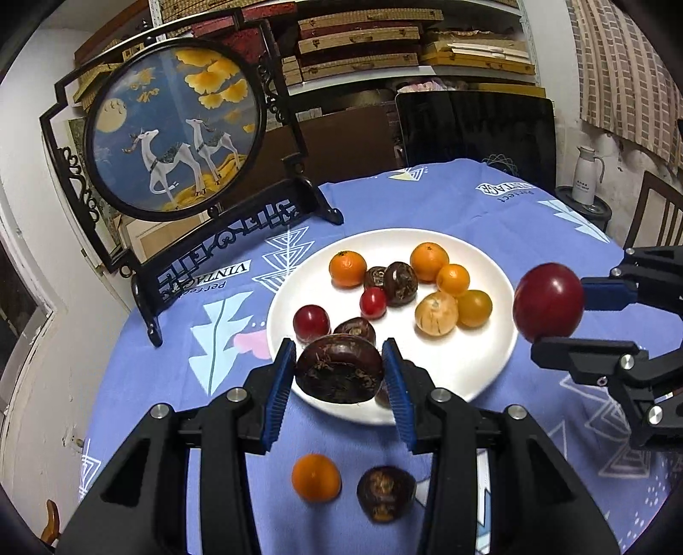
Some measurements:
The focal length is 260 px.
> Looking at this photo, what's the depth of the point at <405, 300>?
about 26.9 cm
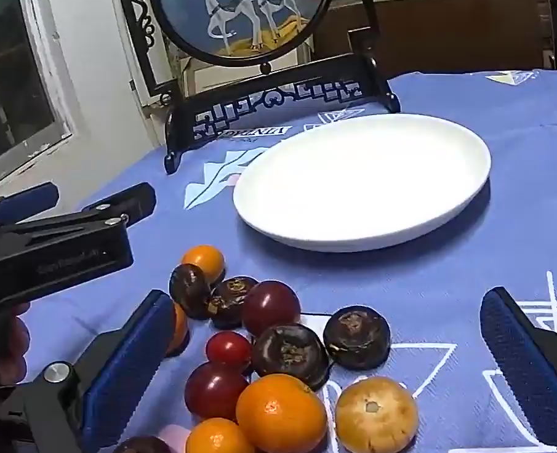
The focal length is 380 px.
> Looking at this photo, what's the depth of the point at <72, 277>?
about 13.8 cm
